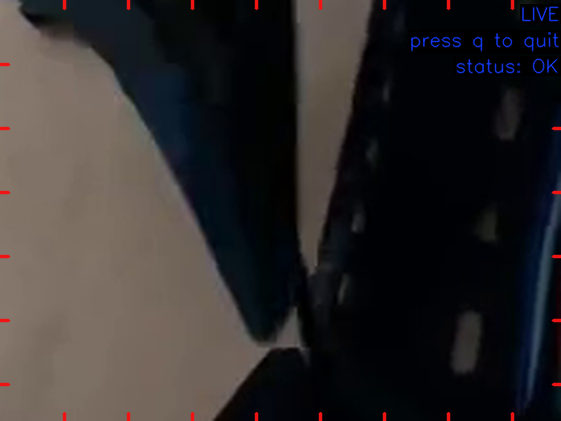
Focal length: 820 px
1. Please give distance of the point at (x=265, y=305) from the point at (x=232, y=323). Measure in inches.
About 2.0 inches.
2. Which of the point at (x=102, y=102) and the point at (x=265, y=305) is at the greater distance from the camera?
the point at (x=102, y=102)
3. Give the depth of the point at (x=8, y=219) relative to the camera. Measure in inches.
Maybe 8.0 inches.
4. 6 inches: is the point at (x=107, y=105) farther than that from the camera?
Yes.
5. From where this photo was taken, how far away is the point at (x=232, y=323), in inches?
Roughly 7.2 inches.
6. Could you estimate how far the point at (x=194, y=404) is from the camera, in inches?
7.1 inches, roughly.
